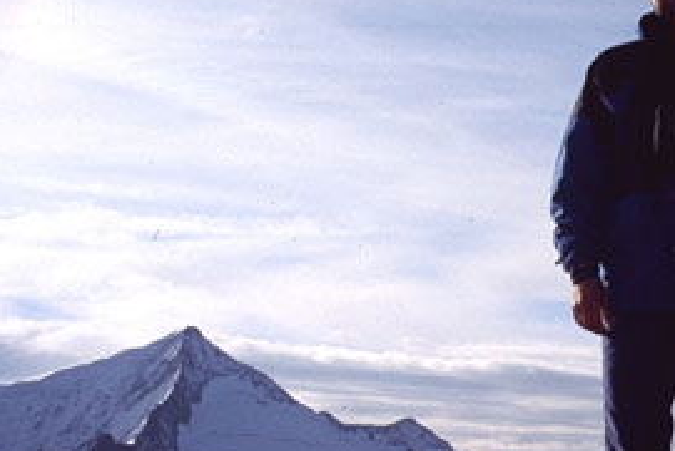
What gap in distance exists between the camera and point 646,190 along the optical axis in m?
4.84

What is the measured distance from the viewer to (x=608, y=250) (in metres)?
4.99

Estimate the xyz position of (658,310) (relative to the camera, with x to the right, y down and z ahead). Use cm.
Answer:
(131, 35, 477)

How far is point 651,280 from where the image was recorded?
15.7 feet

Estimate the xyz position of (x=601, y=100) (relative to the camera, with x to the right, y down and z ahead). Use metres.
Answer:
(1.16, -0.55, 5.14)

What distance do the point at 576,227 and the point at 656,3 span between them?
3.67 ft

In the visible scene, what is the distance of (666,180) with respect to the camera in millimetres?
4819

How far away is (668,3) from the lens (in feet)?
17.0

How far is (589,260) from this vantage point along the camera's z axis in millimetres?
4979

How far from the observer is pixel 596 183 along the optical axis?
5.08m

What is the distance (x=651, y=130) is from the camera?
16.0ft

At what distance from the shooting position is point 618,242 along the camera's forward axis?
16.1 feet

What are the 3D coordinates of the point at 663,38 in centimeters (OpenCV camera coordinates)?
(143, -82, 508)

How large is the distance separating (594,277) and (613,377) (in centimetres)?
42
